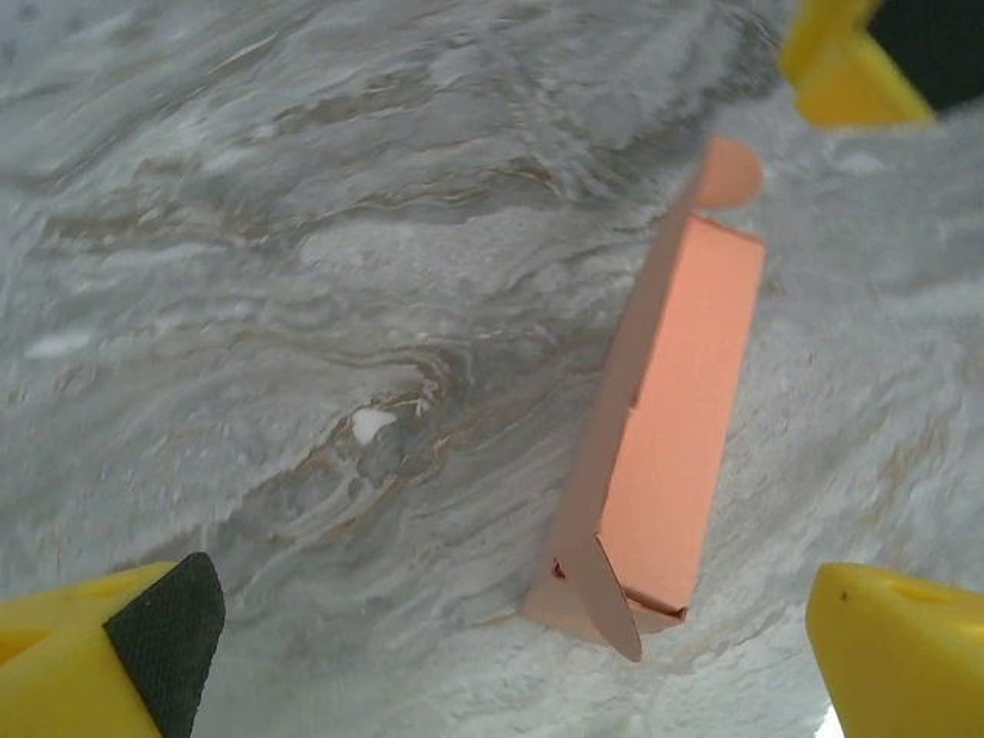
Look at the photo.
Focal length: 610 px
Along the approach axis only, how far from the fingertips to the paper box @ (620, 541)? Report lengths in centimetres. 7.0 cm
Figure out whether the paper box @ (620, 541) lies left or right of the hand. Right
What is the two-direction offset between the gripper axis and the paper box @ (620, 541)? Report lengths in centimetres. Right 3.3 cm, down 5.0 cm
